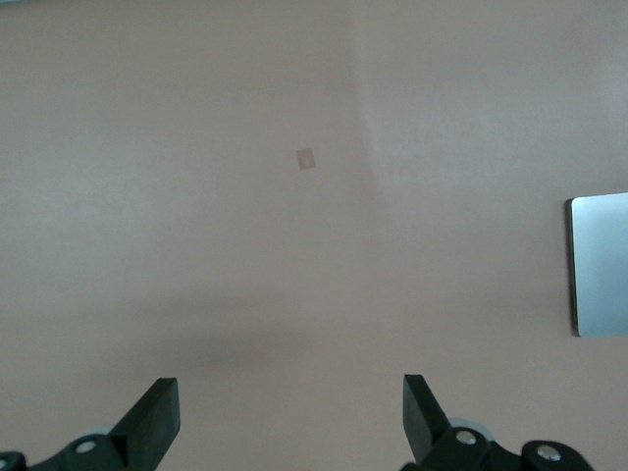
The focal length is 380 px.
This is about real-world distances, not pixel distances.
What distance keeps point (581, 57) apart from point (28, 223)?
2.780ft

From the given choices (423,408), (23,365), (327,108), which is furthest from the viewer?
(23,365)

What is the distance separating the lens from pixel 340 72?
0.54m

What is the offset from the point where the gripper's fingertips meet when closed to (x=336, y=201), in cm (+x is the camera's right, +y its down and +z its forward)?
(3.8, -11.8, 39.6)

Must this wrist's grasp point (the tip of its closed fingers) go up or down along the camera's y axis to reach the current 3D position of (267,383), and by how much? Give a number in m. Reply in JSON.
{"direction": "down", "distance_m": 0.161}

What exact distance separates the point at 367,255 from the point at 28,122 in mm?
542

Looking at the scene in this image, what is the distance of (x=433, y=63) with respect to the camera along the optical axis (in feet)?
1.77

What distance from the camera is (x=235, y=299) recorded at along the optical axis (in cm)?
57.8

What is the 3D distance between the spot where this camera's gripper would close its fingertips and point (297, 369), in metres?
0.44

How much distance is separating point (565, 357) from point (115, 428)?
648mm

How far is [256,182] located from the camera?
22.08 inches

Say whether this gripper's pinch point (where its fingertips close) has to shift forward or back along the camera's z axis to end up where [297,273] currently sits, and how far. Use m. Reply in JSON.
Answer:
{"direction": "forward", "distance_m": 0.408}

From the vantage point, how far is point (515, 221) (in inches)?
21.92

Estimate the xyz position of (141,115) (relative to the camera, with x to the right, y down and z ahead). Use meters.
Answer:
(-0.258, -0.183, 0.557)

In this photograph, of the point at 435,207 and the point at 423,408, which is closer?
the point at 423,408

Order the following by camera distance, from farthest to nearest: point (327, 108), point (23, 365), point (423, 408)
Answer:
point (23, 365), point (327, 108), point (423, 408)

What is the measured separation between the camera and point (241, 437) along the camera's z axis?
59.9cm

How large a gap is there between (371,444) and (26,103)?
0.74 m

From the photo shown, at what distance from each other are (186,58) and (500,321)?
0.61 metres

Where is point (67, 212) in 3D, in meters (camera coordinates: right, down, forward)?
(-0.380, -0.042, 0.573)

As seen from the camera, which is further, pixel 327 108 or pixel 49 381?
pixel 49 381

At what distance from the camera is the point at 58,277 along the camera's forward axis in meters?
0.58

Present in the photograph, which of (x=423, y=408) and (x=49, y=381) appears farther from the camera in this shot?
(x=49, y=381)

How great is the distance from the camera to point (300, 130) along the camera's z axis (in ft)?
1.81

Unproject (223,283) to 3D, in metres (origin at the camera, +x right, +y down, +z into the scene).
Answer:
(-0.142, 0.066, 0.576)

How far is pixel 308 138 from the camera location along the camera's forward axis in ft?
1.81

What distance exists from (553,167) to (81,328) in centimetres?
75.3
